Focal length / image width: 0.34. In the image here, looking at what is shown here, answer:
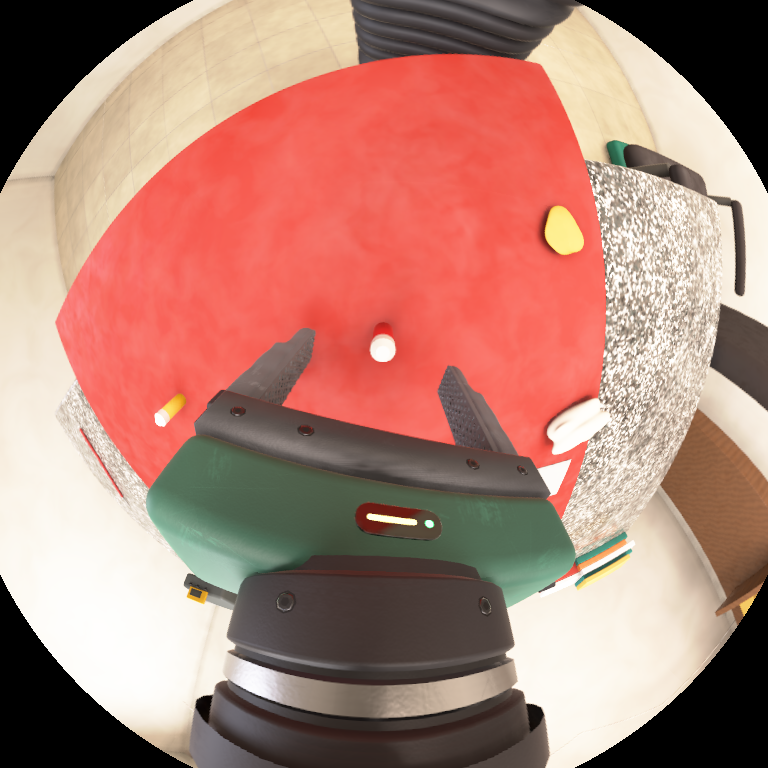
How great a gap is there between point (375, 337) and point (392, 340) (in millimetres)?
13

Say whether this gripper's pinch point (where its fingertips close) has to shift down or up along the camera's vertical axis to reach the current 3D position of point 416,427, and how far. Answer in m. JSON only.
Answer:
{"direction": "down", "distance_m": 0.065}

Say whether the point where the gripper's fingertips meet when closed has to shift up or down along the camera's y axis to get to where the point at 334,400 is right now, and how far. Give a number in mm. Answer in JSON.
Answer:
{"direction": "down", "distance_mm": 33}

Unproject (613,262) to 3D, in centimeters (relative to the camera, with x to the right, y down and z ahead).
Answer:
(27.7, -14.7, 20.0)

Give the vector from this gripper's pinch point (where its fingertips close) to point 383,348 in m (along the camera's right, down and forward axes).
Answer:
(0.003, -0.010, 0.001)

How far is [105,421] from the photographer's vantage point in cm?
30.5

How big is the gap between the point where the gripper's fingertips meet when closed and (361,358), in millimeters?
67

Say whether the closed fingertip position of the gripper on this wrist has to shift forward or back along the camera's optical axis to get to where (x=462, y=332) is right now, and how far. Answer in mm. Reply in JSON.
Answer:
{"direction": "forward", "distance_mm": 51}

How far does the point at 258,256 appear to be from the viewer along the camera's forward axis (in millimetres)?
200

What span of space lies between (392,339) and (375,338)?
0.044 ft

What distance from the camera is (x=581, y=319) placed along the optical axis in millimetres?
224

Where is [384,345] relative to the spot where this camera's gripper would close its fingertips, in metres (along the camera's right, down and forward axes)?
(0.004, -0.012, 0.001)

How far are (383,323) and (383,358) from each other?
52 millimetres

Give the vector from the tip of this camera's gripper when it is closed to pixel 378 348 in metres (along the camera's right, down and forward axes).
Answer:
(-0.001, -0.010, 0.001)

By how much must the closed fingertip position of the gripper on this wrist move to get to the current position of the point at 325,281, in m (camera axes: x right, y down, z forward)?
(-0.049, -0.075, 0.029)

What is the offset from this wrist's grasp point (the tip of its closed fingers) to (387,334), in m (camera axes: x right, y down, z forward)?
(0.006, -0.023, 0.015)

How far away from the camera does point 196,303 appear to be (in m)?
0.217

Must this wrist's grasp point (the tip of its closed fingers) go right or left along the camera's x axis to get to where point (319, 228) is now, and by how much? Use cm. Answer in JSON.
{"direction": "left", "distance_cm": 5.2}

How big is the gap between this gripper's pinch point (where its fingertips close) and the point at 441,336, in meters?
0.084

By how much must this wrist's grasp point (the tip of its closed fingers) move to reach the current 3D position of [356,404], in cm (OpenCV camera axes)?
(-2.6, 3.8, 8.9)
